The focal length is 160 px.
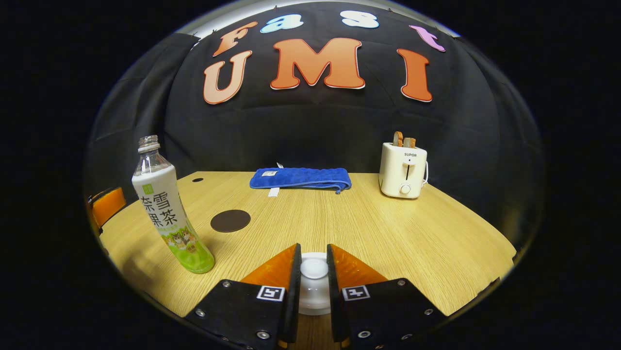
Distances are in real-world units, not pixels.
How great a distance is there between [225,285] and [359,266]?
0.316 feet

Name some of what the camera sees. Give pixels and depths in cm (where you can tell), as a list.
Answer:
- bottle (167,209)
- white teacup lid (314,269)
- cream toaster (403,170): 38.6 cm
- folded blue towel (301,178): 52.6 cm

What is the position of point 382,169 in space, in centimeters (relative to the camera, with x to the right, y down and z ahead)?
(24.7, -3.7, 50.3)

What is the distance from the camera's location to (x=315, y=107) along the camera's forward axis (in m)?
0.558

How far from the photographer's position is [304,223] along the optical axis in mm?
304

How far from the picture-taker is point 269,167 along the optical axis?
69.6 cm

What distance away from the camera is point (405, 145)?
1.608 feet

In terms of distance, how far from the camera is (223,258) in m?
0.181

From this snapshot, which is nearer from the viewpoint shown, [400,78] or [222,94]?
[400,78]

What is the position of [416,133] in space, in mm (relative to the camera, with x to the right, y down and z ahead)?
(471, -232, 553)

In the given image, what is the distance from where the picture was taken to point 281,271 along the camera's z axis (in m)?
0.095

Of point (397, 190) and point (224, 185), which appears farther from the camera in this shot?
point (224, 185)

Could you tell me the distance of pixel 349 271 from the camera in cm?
9.3

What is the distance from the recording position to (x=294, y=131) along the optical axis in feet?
2.007

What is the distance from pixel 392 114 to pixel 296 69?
450mm

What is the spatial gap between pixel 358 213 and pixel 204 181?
2.008ft

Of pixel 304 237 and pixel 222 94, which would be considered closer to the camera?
pixel 304 237

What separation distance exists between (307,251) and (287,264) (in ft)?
0.406
